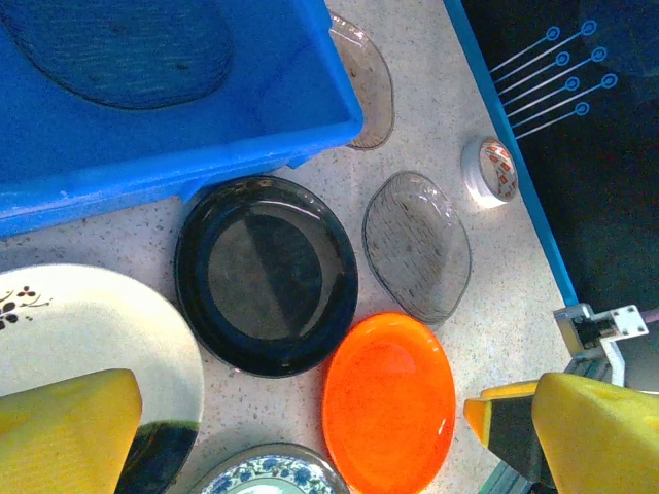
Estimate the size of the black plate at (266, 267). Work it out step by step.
Real size ≈ 14.7 cm
Opposite edges: (266, 177), (266, 376)
Size in the image = 376 - 177 = 199 px
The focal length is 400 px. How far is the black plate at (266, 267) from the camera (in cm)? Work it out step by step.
Depth = focal length × real size / size in the image = 400 × 14.7 / 199 = 29.5 cm
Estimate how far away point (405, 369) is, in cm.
36.8
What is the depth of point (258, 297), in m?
0.298
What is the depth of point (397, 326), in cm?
36.0
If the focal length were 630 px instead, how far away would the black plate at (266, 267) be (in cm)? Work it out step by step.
Depth = focal length × real size / size in the image = 630 × 14.7 / 199 = 46.5 cm
